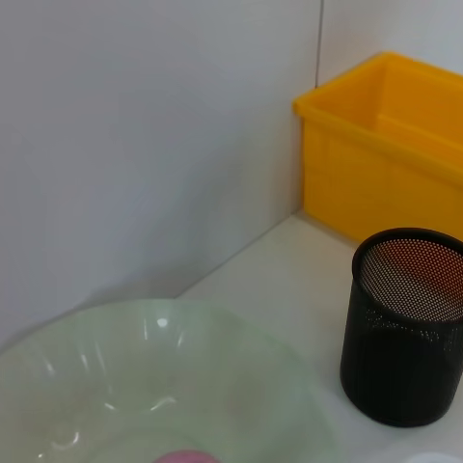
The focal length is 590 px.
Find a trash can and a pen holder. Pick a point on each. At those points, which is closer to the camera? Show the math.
Trash can: at (405, 164), depth ≈ 43.6 cm
Pen holder: at (417, 323), depth ≈ 32.1 cm
Compare the depths: 32.1 < 43.6
Closer to the camera: pen holder
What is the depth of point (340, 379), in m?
0.41
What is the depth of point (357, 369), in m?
0.38
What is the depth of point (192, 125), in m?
0.40
